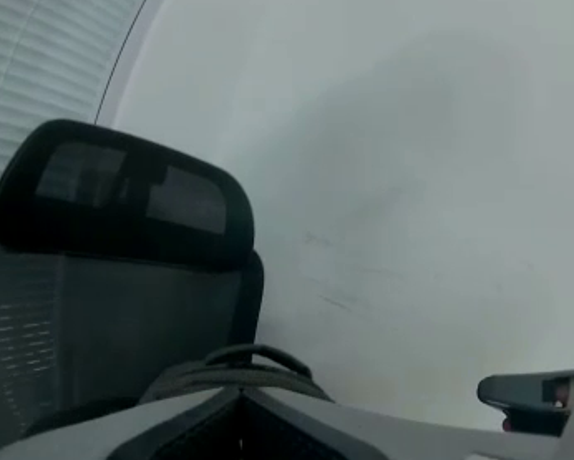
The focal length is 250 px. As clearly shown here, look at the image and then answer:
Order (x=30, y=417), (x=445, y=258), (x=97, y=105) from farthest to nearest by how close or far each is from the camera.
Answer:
1. (x=445, y=258)
2. (x=97, y=105)
3. (x=30, y=417)

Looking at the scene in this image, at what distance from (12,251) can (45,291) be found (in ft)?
0.219

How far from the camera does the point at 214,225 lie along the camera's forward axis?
379 mm

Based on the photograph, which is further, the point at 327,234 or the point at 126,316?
the point at 327,234

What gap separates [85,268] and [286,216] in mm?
381

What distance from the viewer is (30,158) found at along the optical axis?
187 millimetres

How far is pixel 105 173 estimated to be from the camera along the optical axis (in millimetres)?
278

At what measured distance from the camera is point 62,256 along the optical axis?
0.244 meters

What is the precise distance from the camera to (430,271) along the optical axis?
0.421 meters

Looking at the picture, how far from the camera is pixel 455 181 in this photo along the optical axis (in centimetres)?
41.2

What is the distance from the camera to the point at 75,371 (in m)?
0.220

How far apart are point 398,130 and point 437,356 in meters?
0.404

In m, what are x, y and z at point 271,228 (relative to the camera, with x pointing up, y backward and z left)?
(0.004, -0.538, 0.033)

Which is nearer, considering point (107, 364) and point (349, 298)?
point (107, 364)

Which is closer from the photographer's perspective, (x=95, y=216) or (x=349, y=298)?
(x=95, y=216)

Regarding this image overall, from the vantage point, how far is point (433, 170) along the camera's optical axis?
1.398 feet

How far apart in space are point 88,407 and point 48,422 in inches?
2.27

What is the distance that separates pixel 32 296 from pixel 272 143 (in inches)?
20.49

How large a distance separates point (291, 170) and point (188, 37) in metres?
0.339

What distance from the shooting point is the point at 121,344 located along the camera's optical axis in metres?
0.278

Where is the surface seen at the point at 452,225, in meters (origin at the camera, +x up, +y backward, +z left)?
(0.015, -0.414, -0.287)

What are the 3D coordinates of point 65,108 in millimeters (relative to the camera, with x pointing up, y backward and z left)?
(206, -285, 329)

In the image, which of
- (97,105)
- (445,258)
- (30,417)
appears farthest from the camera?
(445,258)
